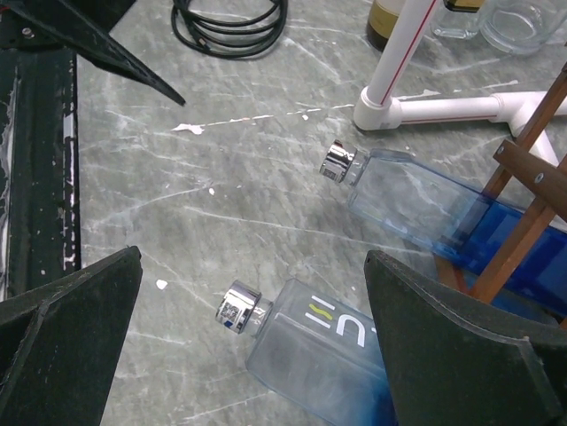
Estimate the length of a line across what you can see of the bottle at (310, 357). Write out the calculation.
True span: about 7.5 cm
Endpoints: (288, 398), (341, 304)
Span in the image = sqrt((341 - 288)^2 + (398 - 304)^2) = 108 px
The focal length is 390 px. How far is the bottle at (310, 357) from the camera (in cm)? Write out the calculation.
Distance = focal length * true span / span in the image = 390 * 7.5 / 108 = 27.1 cm
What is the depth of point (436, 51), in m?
0.505
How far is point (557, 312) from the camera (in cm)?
29.8
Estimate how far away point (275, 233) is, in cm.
38.7
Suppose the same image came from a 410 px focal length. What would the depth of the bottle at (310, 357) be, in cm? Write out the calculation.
Distance = focal length * true span / span in the image = 410 * 7.5 / 108 = 28.5 cm
